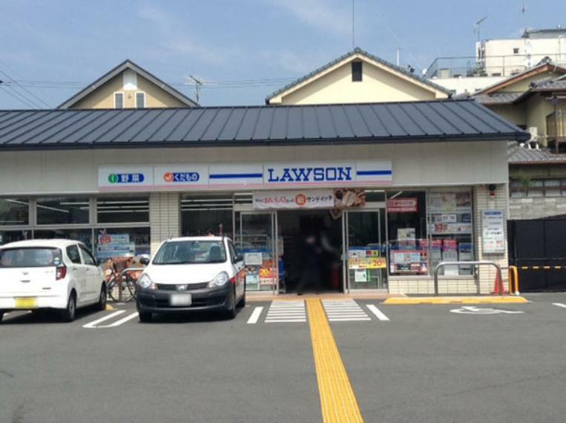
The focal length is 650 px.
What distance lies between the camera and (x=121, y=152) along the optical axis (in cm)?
1761

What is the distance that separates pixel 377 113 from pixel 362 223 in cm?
390

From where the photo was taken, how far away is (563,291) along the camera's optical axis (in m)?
17.4

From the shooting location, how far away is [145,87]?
36.8 m

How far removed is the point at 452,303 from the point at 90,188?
985 centimetres

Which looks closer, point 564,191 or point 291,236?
point 291,236

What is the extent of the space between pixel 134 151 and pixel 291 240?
16.5 ft

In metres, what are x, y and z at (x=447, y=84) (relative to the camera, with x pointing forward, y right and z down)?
(52.38, 13.28, -10.20)

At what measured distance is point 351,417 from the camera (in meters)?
5.89

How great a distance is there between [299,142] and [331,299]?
414 centimetres

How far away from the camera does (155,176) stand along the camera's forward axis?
17.3 metres

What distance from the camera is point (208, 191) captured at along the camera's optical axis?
1769 cm

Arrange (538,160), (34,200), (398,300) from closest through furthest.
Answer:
(398,300) → (34,200) → (538,160)

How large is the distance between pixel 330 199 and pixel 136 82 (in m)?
22.8

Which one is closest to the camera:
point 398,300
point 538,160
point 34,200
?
point 398,300

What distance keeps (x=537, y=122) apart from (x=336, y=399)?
97.0 ft

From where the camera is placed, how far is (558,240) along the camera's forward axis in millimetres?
17438

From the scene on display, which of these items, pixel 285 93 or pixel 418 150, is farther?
pixel 285 93

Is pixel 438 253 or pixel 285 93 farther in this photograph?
pixel 285 93

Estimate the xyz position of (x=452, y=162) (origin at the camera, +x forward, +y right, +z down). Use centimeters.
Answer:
(1728, 450, -129)

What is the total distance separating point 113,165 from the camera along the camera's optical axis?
17500 mm

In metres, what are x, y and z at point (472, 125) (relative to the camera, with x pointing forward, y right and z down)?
(17.48, 5.11, -2.31)

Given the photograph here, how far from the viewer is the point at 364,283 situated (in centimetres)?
1772
